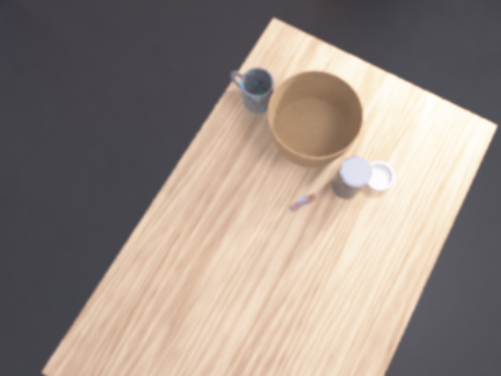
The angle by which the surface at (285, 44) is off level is 0 deg.
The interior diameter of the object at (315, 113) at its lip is 20.0 centimetres.
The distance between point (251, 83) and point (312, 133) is 19.0 centimetres.
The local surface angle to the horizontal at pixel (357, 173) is 0 deg.
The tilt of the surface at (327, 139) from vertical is 90 deg.
